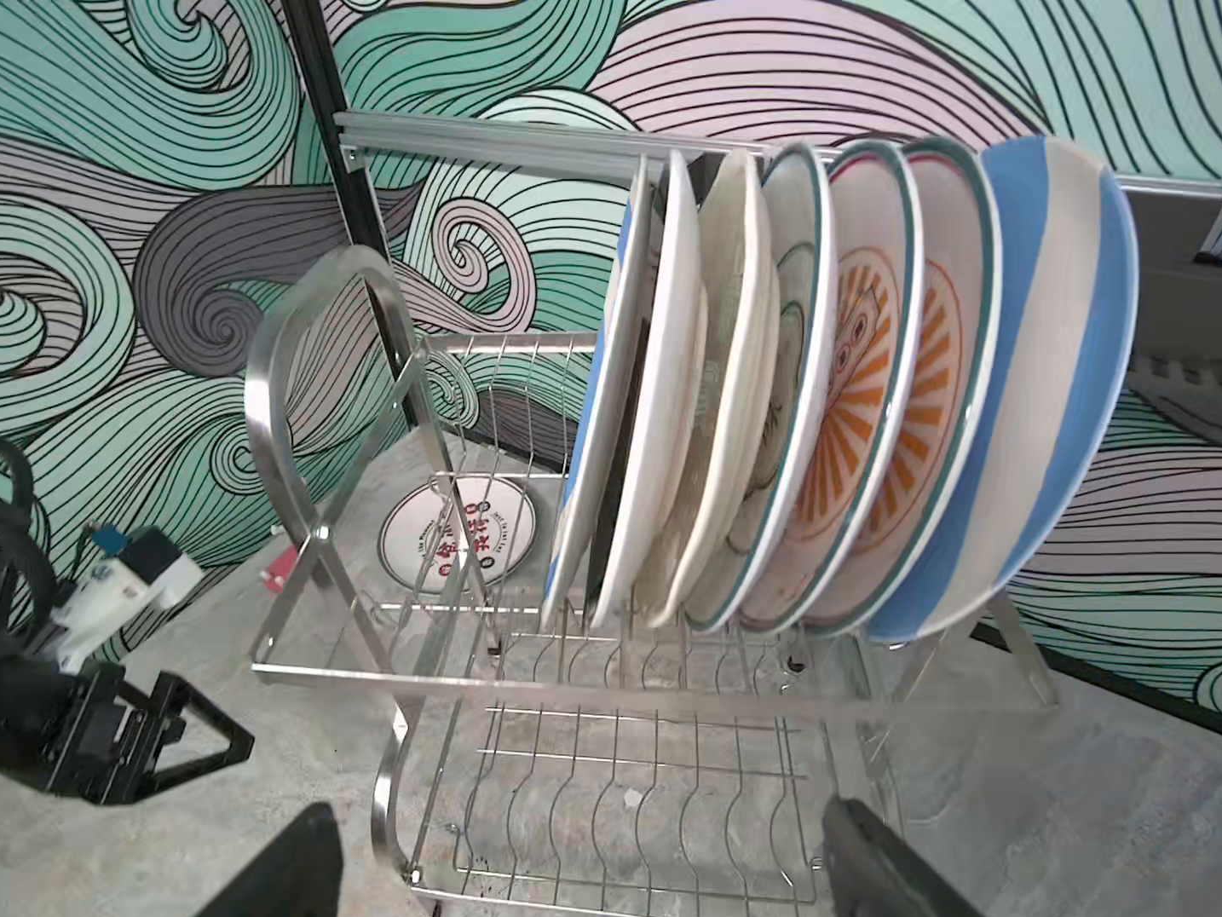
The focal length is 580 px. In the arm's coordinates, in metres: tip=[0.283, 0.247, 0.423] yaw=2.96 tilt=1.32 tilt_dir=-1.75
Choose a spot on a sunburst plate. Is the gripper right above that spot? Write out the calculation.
Sunburst plate: pixel (923, 398)
Spot straight below the gripper: below the image
Error right in the image ≈ 0.113 m
Error up in the image ≈ 0.119 m
Image right, in the arm's axes = (cos(yaw), sin(yaw)) = (cos(2.96), sin(2.96)) = (-0.984, 0.181)
Image up, in the arm's axes = (-sin(yaw), cos(yaw)) = (-0.181, -0.984)
Move = error right × image right + error up × image up = 0.113 × (-0.984, 0.181) + 0.119 × (-0.181, -0.984) = (-0.133, -0.097) m
Goal = tip + move = (0.283, 0.247) + (-0.133, -0.097) = (0.150, 0.150) m
Length of the move = √((-0.133)² + (-0.097)²) = 0.165 m
Lined up (within 0.02 m)? 0.165 ≥ 0.02, so no
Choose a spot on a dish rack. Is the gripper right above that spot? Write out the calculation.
Dish rack: pixel (624, 798)
Spot straight below the gripper: below the image
Error right in the image ≈ 0.026 m
Error up in the image ≈ 0.181 m
Image right, in the arm's axes = (cos(yaw), sin(yaw)) = (cos(2.96), sin(2.96)) = (-0.984, 0.181)
Image up, in the arm's axes = (-sin(yaw), cos(yaw)) = (-0.181, -0.984)
Move = error right × image right + error up × image up = 0.026 × (-0.984, 0.181) + 0.181 × (-0.181, -0.984) = (-0.058, -0.173) m
Goal = tip + move = (0.283, 0.247) + (-0.058, -0.173) = (0.225, 0.074) m
Length of the move = √((-0.058)² + (-0.173)²) = 0.182 m
Lined up (within 0.02 m)? 0.182 ≥ 0.02, so no
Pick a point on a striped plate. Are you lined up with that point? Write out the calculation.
Striped plate: pixel (1031, 371)
Spot straight below the gripper: below the image
Error right in the image ≈ 0.149 m
Error up in the image ≈ 0.125 m
Image right, in the arm's axes = (cos(yaw), sin(yaw)) = (cos(2.96), sin(2.96)) = (-0.984, 0.181)
Image up, in the arm's axes = (-sin(yaw), cos(yaw)) = (-0.181, -0.984)
Move = error right × image right + error up × image up = 0.149 × (-0.984, 0.181) + 0.125 × (-0.181, -0.984) = (-0.169, -0.096) m
Goal = tip + move = (0.283, 0.247) + (-0.169, -0.096) = (0.114, 0.151) m
Length of the move = √((-0.169)² + (-0.096)²) = 0.194 m
Lined up (within 0.02 m)? 0.194 ≥ 0.02, so no
